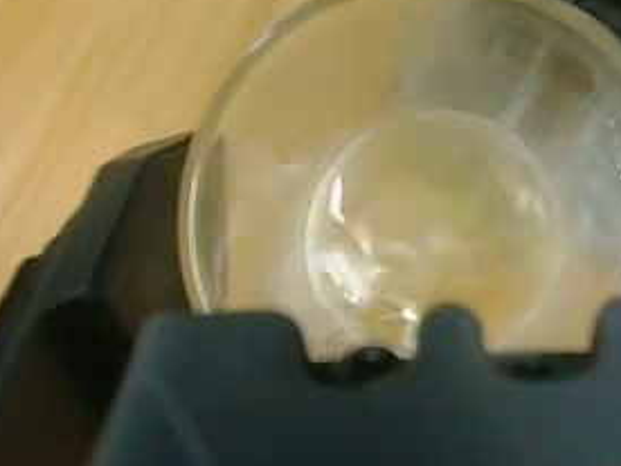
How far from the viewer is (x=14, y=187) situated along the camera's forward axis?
0.748ft

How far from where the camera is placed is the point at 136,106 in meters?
0.221

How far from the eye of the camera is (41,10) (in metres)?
0.229

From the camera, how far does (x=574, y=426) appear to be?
0.153 ft

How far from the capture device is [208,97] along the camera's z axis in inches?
8.55

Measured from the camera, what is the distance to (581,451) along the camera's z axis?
45 mm

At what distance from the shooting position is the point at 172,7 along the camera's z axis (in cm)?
22.1

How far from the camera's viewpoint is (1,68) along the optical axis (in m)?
0.230

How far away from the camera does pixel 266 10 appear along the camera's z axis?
8.45 inches
